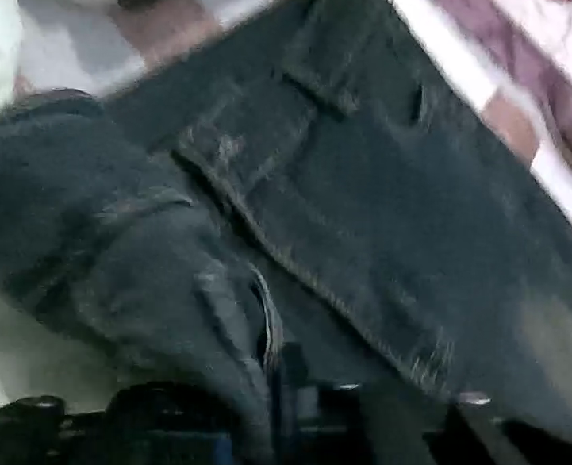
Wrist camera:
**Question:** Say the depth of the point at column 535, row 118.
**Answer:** 54.8 cm

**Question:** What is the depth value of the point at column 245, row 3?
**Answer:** 33.6 cm

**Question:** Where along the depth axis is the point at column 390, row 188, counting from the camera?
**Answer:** 32.8 cm

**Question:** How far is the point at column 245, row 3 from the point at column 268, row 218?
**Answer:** 15.0 cm

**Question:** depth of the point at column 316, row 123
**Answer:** 31.7 cm

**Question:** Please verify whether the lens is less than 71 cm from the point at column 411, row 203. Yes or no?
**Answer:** yes

